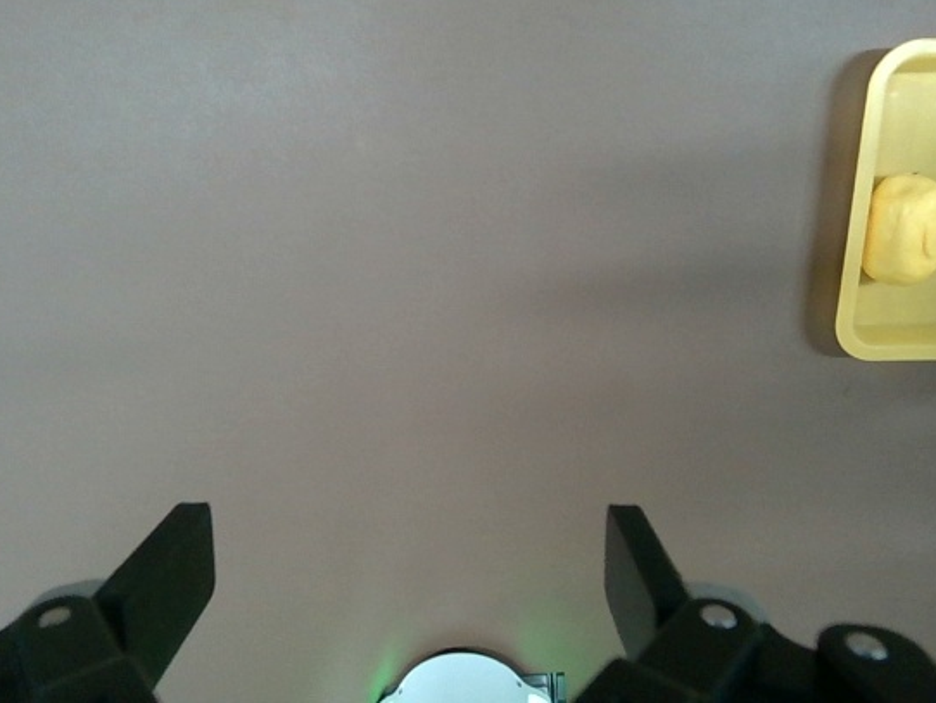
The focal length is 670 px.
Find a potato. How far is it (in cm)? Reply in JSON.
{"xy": [909, 228], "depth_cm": 52.6}
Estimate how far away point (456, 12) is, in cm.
53.3
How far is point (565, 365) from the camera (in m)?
0.602
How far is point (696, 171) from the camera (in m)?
0.557
